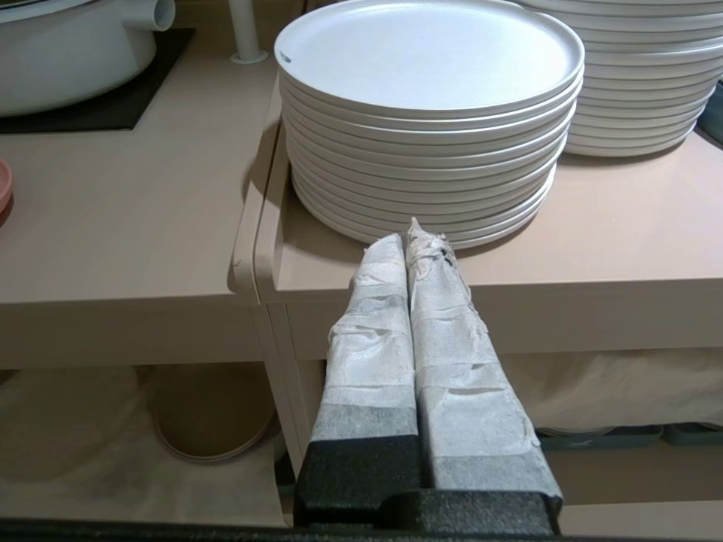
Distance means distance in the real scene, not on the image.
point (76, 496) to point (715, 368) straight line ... 893 mm
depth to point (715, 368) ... 620 mm
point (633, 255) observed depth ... 383 mm
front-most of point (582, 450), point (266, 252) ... point (266, 252)
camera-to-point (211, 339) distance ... 405 mm
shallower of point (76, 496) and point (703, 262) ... point (703, 262)
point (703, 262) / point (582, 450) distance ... 483 mm
